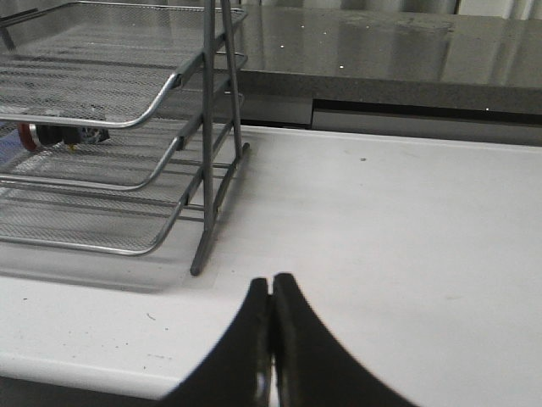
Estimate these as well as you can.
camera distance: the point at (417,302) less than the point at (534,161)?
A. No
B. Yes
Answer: B
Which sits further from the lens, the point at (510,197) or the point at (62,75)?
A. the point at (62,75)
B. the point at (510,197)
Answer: B
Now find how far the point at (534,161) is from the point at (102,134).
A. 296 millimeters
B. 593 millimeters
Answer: B
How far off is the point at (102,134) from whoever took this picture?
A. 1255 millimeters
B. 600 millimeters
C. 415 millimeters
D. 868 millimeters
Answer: C
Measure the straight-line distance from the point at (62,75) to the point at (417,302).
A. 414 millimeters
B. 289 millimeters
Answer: A
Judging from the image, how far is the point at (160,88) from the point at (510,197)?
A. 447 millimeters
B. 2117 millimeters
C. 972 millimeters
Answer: A
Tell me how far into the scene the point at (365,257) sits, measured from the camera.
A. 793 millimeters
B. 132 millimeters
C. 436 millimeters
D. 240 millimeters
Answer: C
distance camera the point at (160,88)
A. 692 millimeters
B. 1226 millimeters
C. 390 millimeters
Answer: C
